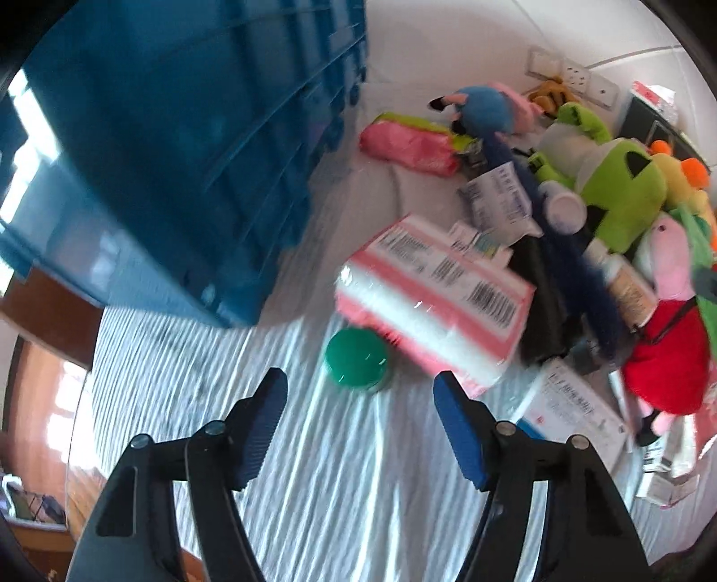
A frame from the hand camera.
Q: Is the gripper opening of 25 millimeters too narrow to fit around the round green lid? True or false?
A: true
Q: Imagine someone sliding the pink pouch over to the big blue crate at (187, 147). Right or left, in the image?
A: left
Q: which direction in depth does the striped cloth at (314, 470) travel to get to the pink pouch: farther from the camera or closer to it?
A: farther
